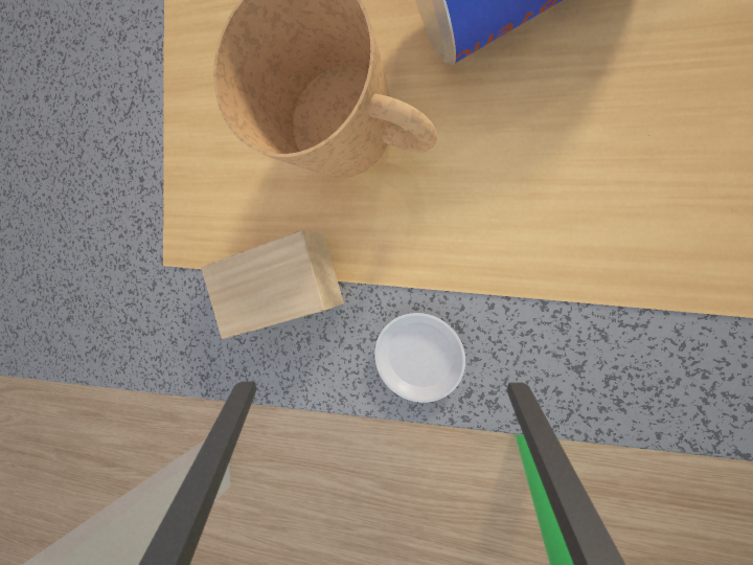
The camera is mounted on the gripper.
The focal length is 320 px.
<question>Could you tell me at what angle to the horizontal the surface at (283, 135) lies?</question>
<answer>approximately 83°</answer>
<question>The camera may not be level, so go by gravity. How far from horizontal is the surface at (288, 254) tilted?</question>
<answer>approximately 0°</answer>
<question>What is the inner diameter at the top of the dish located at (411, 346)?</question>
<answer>approximately 0.056 metres</answer>
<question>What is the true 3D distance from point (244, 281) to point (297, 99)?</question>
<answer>approximately 0.128 metres</answer>
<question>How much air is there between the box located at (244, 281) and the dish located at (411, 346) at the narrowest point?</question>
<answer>approximately 0.034 metres</answer>
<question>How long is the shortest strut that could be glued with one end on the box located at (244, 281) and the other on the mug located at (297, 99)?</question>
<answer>approximately 0.036 metres</answer>
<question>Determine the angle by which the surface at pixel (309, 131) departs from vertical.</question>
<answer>approximately 90°</answer>
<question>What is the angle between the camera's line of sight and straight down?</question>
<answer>approximately 16°</answer>
